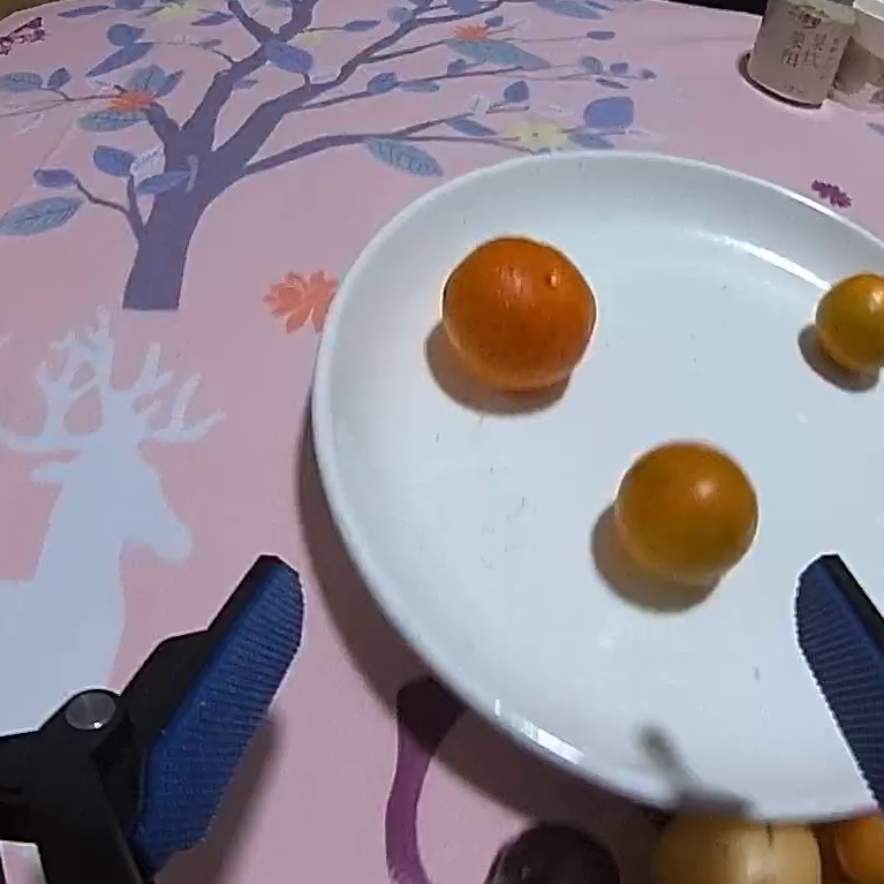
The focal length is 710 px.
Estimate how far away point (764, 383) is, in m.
0.257
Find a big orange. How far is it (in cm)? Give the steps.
Position in the image: (519, 326)
Edges: (459, 264), (575, 366)
Span in the image = √((575 − 459)² + (366 − 264)²) = 154 px
Actual span ≈ 4.6 cm
Distance from the camera = focal length × actual span / span in the image = 710 × 4.6 / 154 = 21.2 cm
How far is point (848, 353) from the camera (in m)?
0.254
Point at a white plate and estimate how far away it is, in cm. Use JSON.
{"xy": [788, 775], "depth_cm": 14.4}
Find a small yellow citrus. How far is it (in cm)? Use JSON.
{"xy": [861, 317], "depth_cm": 24.8}
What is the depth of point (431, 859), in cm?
13.9
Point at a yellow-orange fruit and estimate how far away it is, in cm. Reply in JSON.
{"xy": [687, 513], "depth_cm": 17.3}
